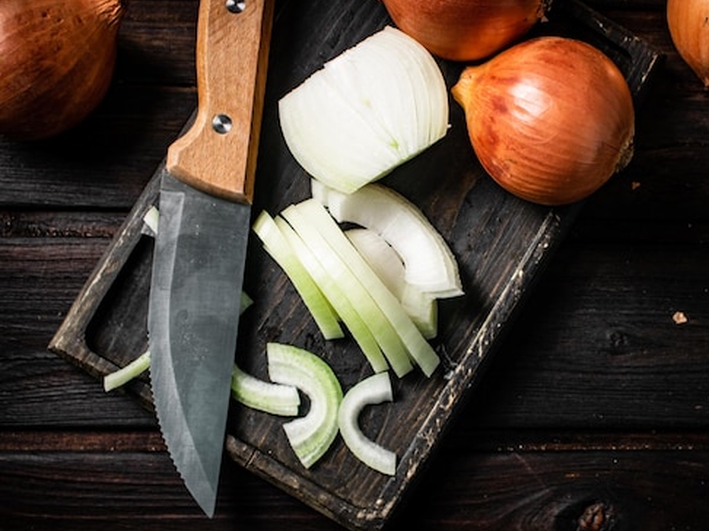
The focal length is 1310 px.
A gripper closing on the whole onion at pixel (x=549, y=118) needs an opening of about seventy-one millimetres.
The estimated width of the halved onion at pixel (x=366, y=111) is seventy-four millimetres.
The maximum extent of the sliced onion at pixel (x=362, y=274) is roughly ninety-five millimetres.
